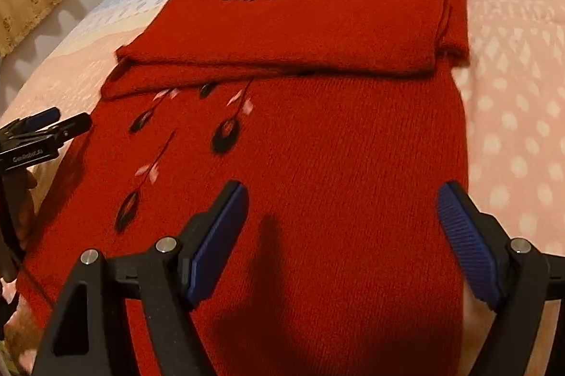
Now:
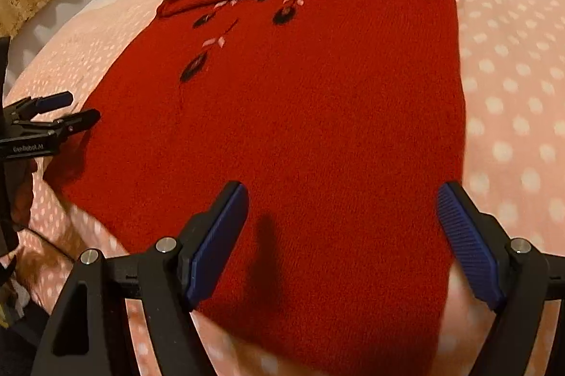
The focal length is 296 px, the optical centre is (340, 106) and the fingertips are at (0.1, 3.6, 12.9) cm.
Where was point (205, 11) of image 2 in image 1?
[145, 105]
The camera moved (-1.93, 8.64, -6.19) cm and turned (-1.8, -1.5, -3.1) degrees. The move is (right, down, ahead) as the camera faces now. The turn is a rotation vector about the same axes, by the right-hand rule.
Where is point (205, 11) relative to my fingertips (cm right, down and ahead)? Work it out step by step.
Match in image 1: (145, 105)
Lens distortion: too large to triangulate
Depth ~ 29.2 cm
Right of the camera ~ -15.0 cm
Down from the camera ~ -10.5 cm
From the fingertips = (right, down, depth) - fingertips = (-15.0, -10.5, 29.2) - (0.1, 3.6, 12.9) = (-15.1, -14.1, 16.3) cm
Is that point where the fingertips would close? no
